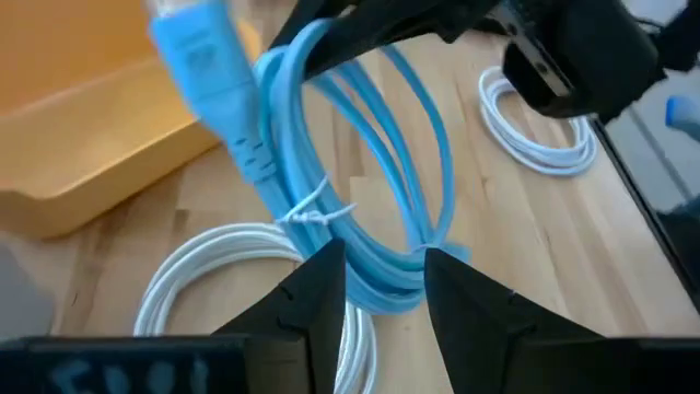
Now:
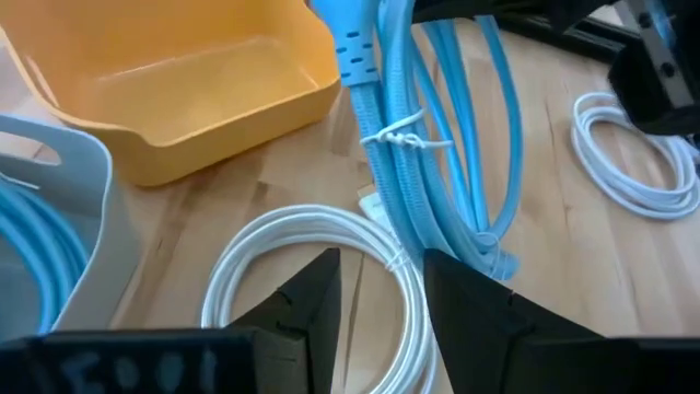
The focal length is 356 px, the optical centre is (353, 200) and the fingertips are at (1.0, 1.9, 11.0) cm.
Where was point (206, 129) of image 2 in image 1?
[100, 170]
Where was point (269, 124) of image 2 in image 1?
[176, 150]
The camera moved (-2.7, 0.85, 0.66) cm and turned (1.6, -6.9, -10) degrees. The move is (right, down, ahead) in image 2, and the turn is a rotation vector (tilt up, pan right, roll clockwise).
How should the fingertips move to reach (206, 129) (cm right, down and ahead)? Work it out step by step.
In image 1: (100, 170)
Lens distortion: small
Corrected for the turn = (100, 170) rotated by (-1.6, 6.9, 10) degrees = (168, 145)
Shift in x = 168 - 206 = -38 px
Pixels from centre = 168 - 353 = -185 px
Depth = (focal length * move right - pixels from centre * move ahead) / shift = (356 * (-2.7) - (-185) * 0.66) / (-38) = (-961.2 - (-122.1)) / (-38) = -839.1 / (-38) = 22.1 cm
Right of the camera = (x - centre x) * depth / focal length = (206 - 353) * 22.1 / 356 = -9.1 cm
Down from the camera = (y - centre y) * depth / focal length = (129 - 200) * 22.1 / 356 = -4.4 cm
Offset = (right, down, depth) - fingertips = (-9.1, -4.4, 22.1) - (1.0, 1.9, 11.0) = (-10.1, -6.3, 11.1) cm
Between the fingers? no
